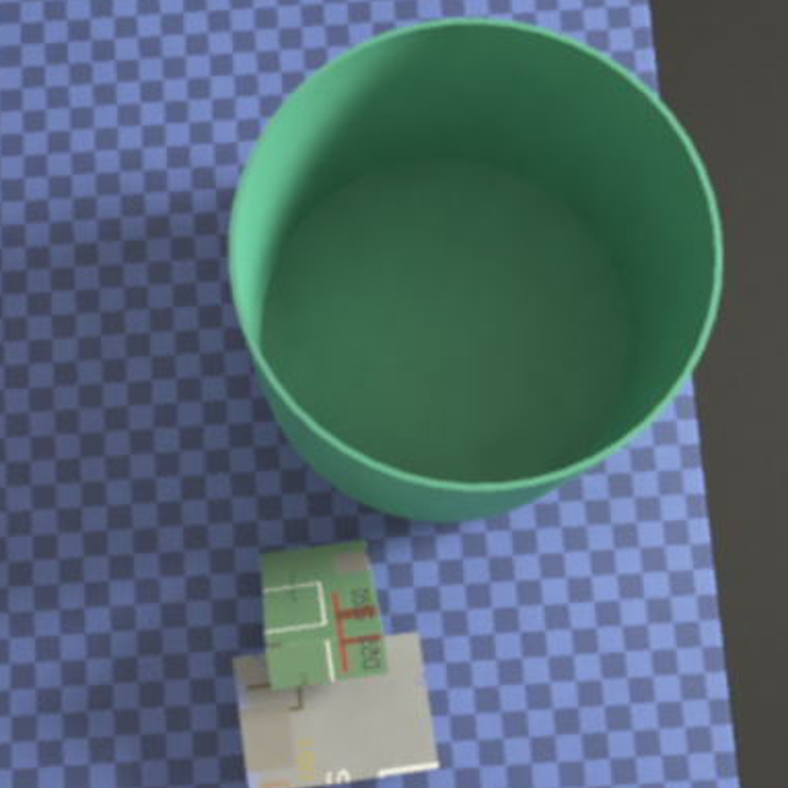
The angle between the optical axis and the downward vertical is 12 deg.
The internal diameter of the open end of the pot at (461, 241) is 201 mm.
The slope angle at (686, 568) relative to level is 0 deg.
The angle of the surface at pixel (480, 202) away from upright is 90 deg.
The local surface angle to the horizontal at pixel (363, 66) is 90 deg.
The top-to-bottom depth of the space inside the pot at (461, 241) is 144 mm.
